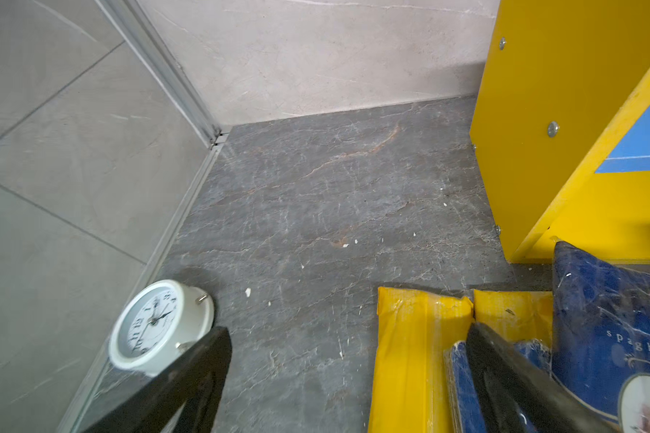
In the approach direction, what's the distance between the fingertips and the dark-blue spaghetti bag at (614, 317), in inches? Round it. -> ~2 in
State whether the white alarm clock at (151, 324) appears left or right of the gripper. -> Left
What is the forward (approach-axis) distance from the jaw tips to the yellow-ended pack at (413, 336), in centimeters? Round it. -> ~8 cm
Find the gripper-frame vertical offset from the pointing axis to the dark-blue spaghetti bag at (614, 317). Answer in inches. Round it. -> 2 in down
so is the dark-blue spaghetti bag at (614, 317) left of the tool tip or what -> No
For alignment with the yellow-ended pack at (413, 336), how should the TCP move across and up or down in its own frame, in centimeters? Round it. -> 6 cm to the right and 11 cm down
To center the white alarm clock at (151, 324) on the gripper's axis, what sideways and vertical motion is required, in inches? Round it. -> 8 in to the left and 5 in down
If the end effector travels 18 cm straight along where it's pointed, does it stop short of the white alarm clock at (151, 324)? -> No
